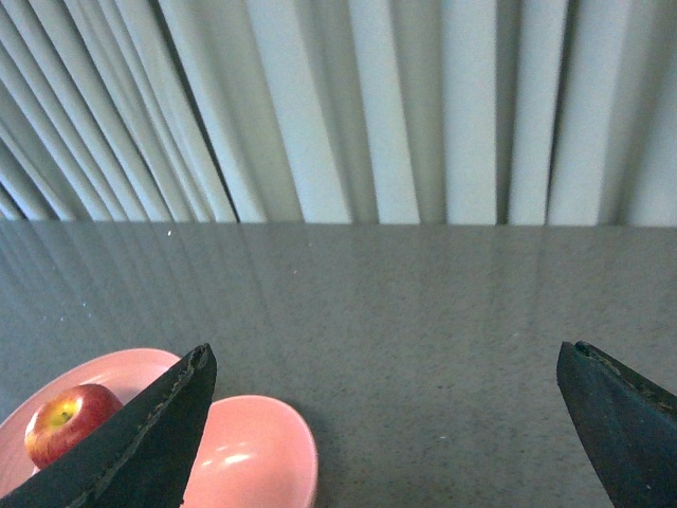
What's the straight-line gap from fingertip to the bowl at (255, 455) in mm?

approx. 295mm

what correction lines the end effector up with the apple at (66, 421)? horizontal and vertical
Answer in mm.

left 236mm, down 222mm

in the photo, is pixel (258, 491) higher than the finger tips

no

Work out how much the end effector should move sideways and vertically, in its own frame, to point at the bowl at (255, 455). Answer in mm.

left 78mm, down 246mm

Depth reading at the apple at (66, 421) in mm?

approx. 348mm

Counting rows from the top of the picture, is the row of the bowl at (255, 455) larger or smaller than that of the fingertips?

larger

